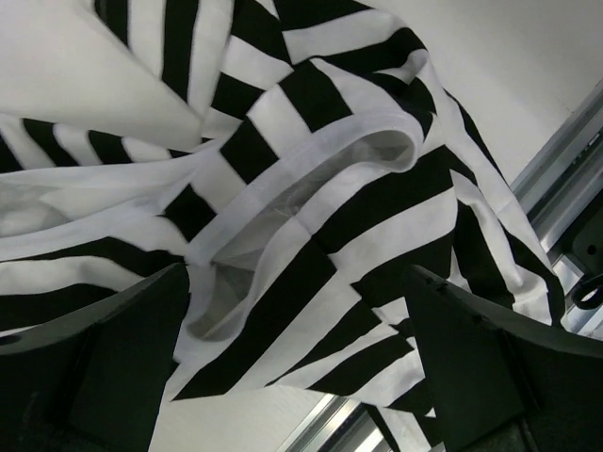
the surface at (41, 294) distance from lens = 19 centimetres
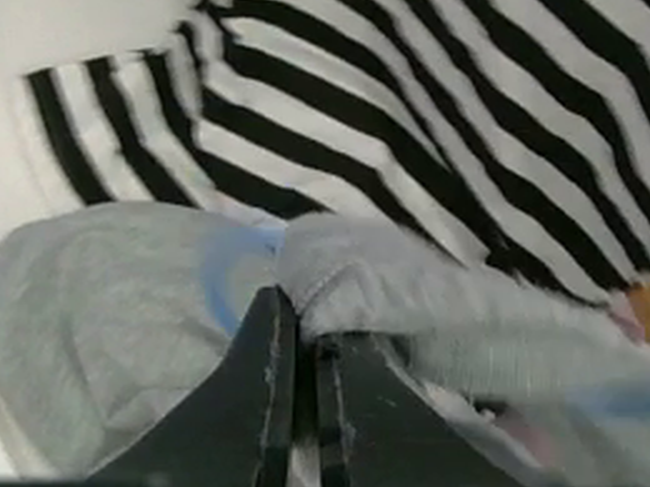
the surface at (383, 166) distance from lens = 58 centimetres
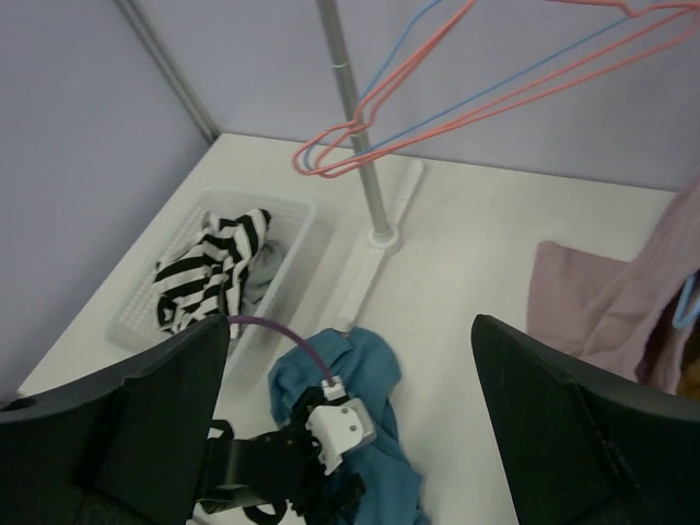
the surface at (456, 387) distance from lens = 59 centimetres
